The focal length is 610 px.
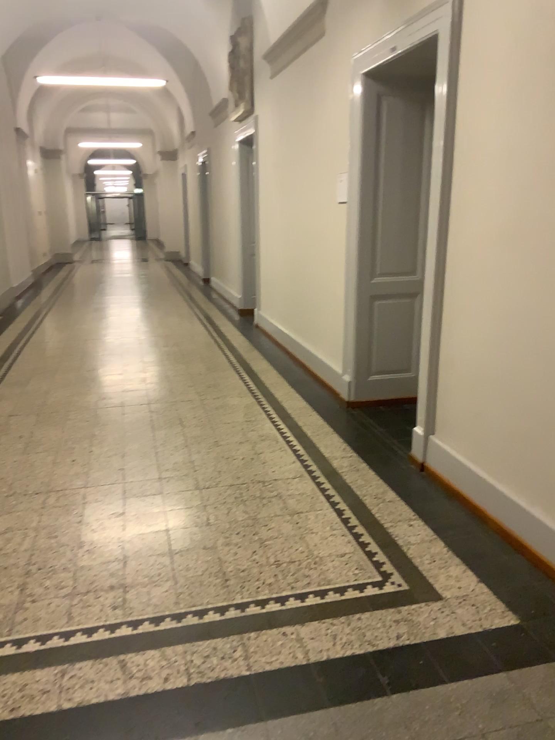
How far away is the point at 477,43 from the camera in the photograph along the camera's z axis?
2865mm

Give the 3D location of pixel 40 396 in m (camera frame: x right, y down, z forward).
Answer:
(-1.88, 0.27, 4.88)

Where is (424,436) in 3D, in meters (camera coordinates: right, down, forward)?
(0.86, 0.43, 3.55)

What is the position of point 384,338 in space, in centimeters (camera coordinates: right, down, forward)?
(82, -18, 462)

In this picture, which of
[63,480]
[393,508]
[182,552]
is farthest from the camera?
[63,480]

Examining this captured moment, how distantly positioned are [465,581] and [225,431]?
2.06m

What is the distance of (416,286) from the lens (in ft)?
15.2

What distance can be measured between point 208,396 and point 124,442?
100cm

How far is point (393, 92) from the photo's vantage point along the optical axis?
4180 millimetres

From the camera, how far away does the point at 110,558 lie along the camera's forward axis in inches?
105

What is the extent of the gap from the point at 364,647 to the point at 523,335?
1.46 metres

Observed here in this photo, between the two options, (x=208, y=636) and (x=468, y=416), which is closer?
(x=208, y=636)

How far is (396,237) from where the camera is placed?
14.6ft

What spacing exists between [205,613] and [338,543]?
731mm

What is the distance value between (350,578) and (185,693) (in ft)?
2.78

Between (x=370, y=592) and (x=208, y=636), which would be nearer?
(x=208, y=636)

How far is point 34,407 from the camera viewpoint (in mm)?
4625

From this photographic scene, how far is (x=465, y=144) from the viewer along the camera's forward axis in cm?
302

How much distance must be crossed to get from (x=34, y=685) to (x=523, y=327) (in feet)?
7.60

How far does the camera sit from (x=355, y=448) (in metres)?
3.86

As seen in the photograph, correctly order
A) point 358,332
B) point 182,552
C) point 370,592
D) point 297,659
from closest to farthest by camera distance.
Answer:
point 297,659
point 370,592
point 182,552
point 358,332

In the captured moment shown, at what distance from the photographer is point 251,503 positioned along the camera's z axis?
3172mm

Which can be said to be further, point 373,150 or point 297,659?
point 373,150
